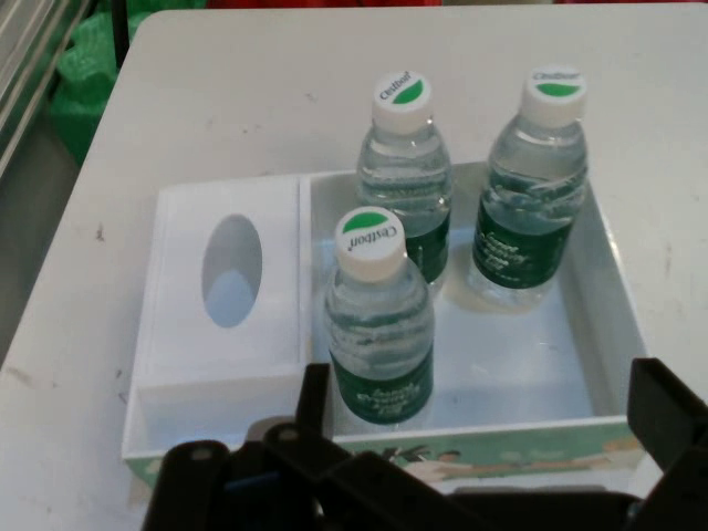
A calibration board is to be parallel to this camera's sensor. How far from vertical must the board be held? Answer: Roughly 55°.
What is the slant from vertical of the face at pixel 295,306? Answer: Roughly 86°.
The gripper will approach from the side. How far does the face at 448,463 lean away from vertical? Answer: Roughly 0°.
